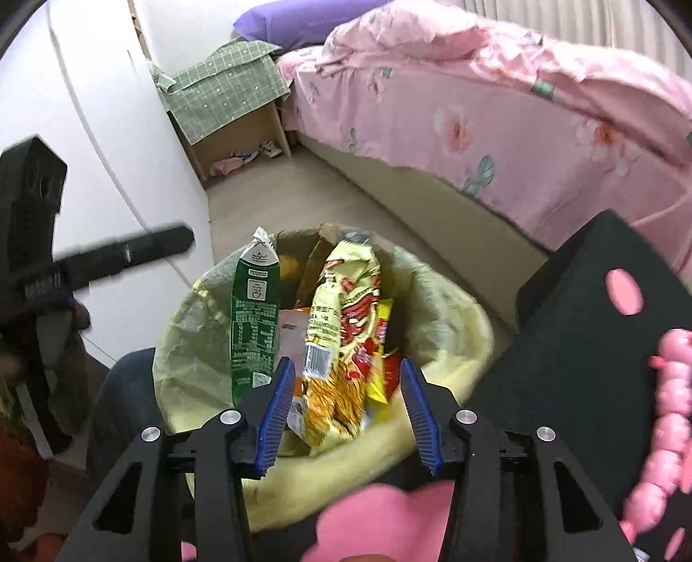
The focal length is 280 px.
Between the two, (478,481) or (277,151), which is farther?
(277,151)

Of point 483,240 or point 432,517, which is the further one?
point 483,240

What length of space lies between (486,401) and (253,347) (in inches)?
6.52

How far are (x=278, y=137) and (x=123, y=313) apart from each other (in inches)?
61.98

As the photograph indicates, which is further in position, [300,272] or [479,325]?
[300,272]

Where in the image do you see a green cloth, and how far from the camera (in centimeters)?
(228,104), 118.0 centimeters

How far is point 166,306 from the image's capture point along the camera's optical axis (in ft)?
1.649

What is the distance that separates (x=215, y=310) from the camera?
0.228 m

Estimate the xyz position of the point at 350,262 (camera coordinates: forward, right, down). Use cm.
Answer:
(19.7, 0.3, -1.3)

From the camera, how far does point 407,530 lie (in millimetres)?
79

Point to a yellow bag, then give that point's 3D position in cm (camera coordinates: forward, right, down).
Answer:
[450, 333], at (15.7, 6.3, 3.1)

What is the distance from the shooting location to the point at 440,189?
626 millimetres

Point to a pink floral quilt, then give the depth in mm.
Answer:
(504, 104), 337 mm

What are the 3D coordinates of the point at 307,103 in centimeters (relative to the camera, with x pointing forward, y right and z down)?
(111.2, -17.8, -83.3)

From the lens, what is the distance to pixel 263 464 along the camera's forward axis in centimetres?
5.9

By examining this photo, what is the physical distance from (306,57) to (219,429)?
153.5 cm

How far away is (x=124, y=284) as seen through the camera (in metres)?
0.365

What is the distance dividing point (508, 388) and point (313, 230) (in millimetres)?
196

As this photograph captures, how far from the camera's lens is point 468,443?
62 mm

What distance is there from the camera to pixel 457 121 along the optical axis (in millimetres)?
459
